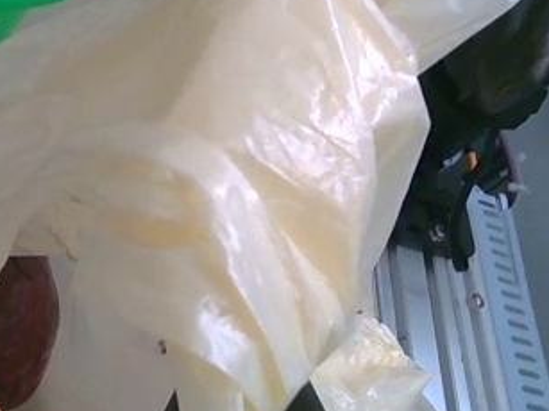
Is the spot at (109, 154) in front of the spot at (435, 99), as seen from the camera?
yes
Guess how far the spot at (515, 134) is from the lens. Use a full sentence.
The camera sees the spot at (515, 134) at a depth of 62.3 centimeters.
farther from camera: the spot at (523, 326) than the spot at (167, 270)?
yes
What is the depth value of the spot at (283, 27)? Use a full sentence.
The scene depth at the spot at (283, 27) is 7.6 centimeters.
How far away does the spot at (9, 18) sit from the point where this was shot? Use a full sentence.
The camera sees the spot at (9, 18) at a depth of 35.6 centimeters.
Estimate, in the real 3D scene, the distance from the spot at (167, 270) to the spot at (435, 99). Use a full sentence.
As the crow flies, the spot at (167, 270) to the spot at (435, 99) is 44.2 centimeters.
Checking: how far is the spot at (515, 134) from the spot at (283, 27)? Use a full sentence.
The Euclidean distance from the spot at (515, 134) to the spot at (283, 27) measures 58.8 centimeters.
